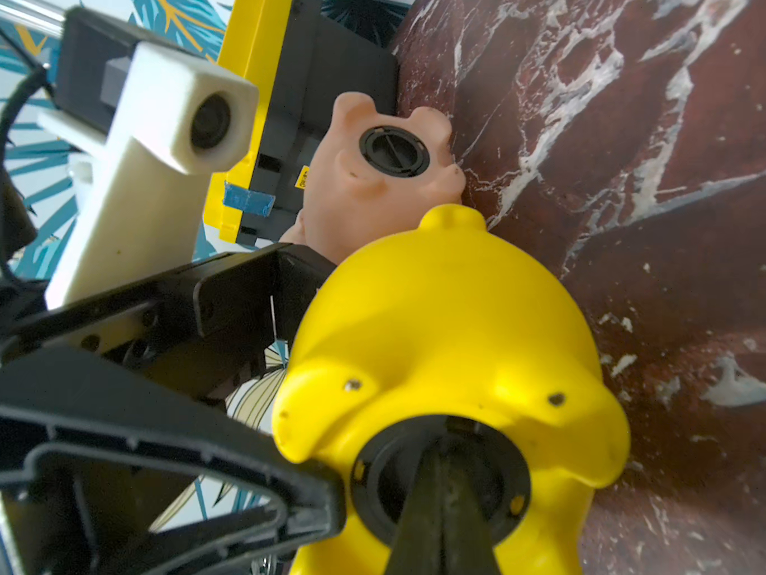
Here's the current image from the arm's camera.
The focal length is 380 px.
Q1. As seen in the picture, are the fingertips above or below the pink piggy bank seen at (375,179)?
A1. Below.

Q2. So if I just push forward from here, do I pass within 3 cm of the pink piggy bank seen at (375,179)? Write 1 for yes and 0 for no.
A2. 0

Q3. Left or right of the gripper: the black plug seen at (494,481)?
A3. Right.

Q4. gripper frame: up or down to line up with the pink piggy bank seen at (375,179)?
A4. Up.

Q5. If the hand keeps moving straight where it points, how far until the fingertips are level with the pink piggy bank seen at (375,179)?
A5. ~14 cm.

